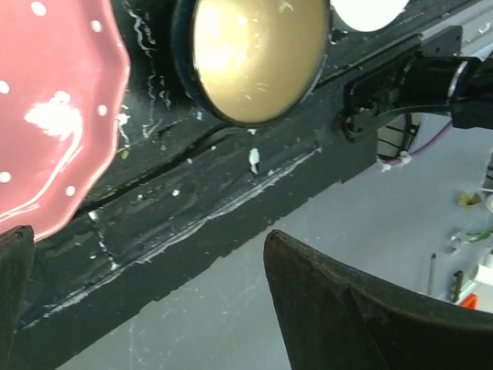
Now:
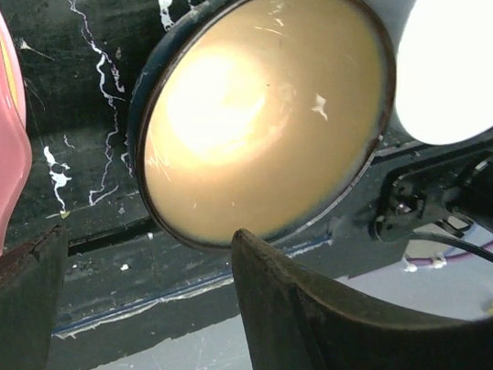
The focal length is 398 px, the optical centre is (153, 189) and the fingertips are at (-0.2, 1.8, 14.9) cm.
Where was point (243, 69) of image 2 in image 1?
[228, 12]
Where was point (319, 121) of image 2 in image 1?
[288, 15]
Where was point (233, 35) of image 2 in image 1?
out of view
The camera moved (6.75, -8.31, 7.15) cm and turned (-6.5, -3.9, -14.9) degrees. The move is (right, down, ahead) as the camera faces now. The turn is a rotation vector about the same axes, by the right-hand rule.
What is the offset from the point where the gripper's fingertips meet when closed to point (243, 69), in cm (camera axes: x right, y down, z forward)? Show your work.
Match in image 1: (228, 12)
Lens distortion: small
Corrected for the turn = (228, 12) rotated by (6.5, 3.9, 14.9) degrees = (314, -17)
Shift in y = -17 - 69 = -86 px
Pixels from centre = -17 - 189 = -206 px
Depth = (focal length * move down - pixels from centre * move ahead) / shift = (398 * (-8.31) - (-206) * 7.15) / (-86) = (-3307.38 - (-1472.9)) / (-86) = -1834.48 / (-86) = 21.3 cm
Right of the camera = (x - centre x) * depth / focal length = (243 - 153) * 21.3 / 398 = 4.8 cm
Down from the camera = (y - centre y) * depth / focal length = (69 - 189) * 21.3 / 398 = -6.4 cm
Offset = (right, down, depth) - fingertips = (4.8, -6.4, 21.3) - (-0.2, 1.8, 14.9) = (5.0, -8.2, 6.4) cm
Between the fingers? no
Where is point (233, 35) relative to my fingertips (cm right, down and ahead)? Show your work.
Match in image 1: out of view, so can't triangulate
Depth by eye ≈ 18.5 cm
Right of the camera = (x - centre x) * depth / focal length = (233 - 153) * 18.5 / 398 = 3.7 cm
Down from the camera = (y - centre y) * depth / focal length = (35 - 189) * 18.5 / 398 = -7.2 cm
Offset = (right, down, depth) - fingertips = (3.7, -7.2, 18.5) - (-0.2, 1.8, 14.9) = (3.9, -9.0, 3.6) cm
Between the fingers? no
